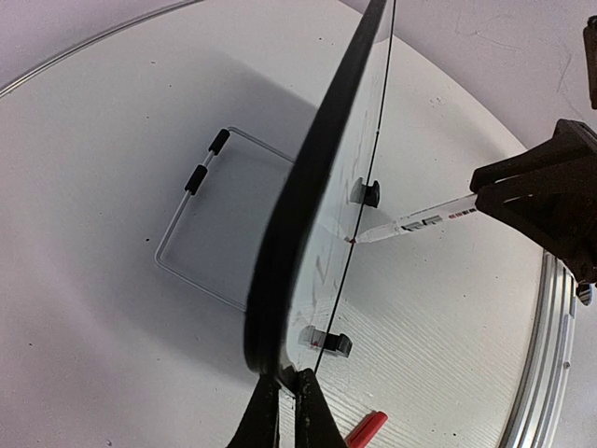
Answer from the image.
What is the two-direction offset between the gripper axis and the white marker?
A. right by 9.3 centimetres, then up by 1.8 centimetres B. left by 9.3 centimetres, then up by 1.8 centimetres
A.
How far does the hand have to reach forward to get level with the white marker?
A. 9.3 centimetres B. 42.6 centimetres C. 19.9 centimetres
A.
